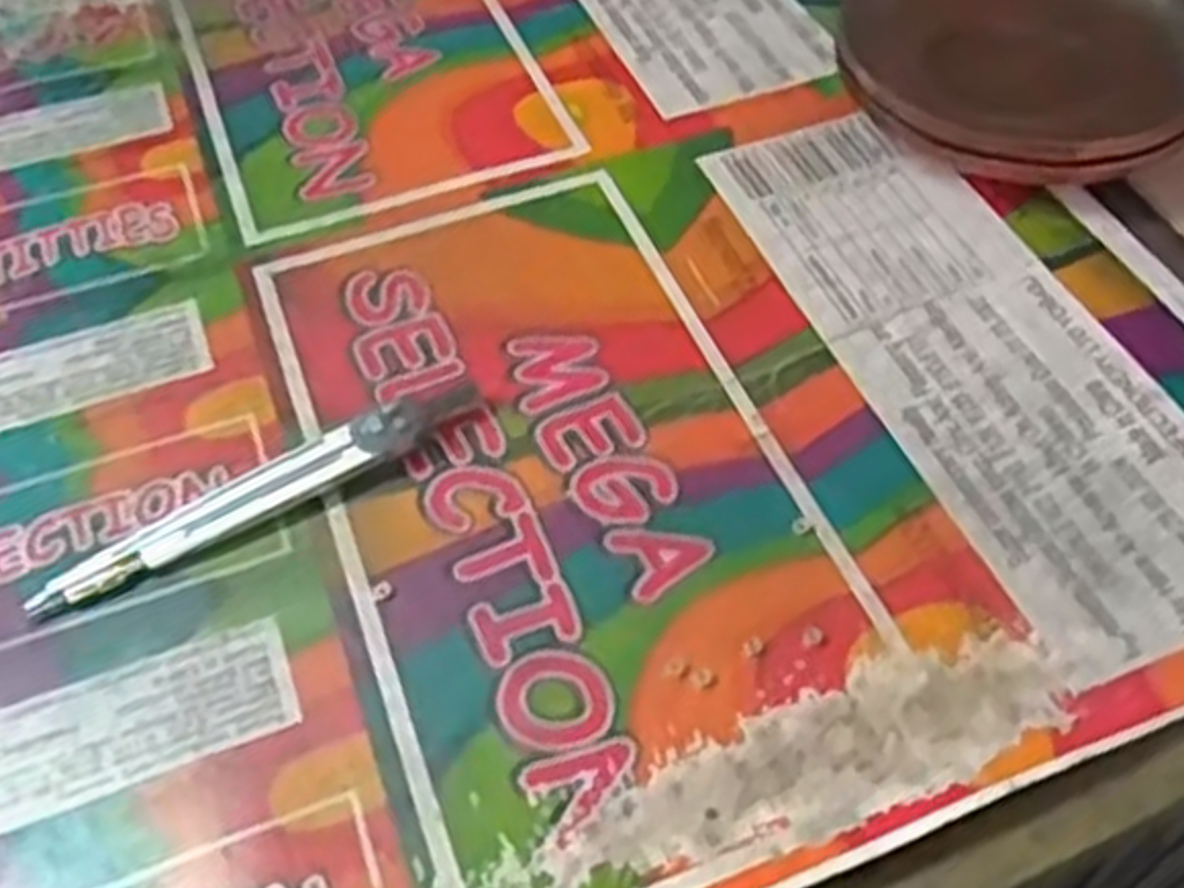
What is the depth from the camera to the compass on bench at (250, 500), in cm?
33.5
